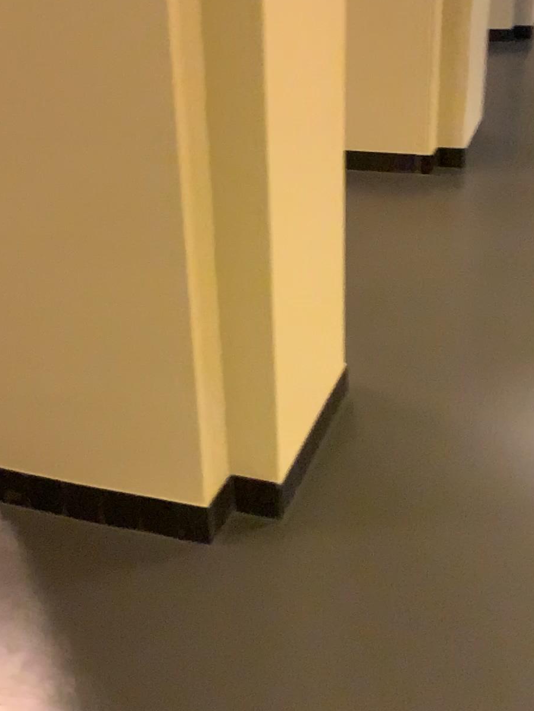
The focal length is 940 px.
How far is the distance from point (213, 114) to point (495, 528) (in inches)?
43.0

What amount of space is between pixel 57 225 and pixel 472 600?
1115 mm

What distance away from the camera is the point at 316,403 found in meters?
2.29

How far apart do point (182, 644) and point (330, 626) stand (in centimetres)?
29

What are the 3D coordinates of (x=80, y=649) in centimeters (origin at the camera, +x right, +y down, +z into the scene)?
(-36, 56, 185)

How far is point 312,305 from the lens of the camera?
2.18 metres

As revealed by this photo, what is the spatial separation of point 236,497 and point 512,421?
79cm

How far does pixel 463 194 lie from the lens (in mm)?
4070

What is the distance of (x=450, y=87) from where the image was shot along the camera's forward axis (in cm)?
420

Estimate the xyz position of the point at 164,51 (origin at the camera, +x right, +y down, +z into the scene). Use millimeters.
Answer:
(-178, -530, 1607)

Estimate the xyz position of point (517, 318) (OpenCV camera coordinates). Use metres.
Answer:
(0.79, -0.12, 3.00)

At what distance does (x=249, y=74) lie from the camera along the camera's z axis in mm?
1690

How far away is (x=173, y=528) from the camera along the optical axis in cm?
214

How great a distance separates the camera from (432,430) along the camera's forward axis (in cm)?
247

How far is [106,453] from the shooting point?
2107 mm

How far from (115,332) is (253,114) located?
1.77ft

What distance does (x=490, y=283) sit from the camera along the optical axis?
325 cm
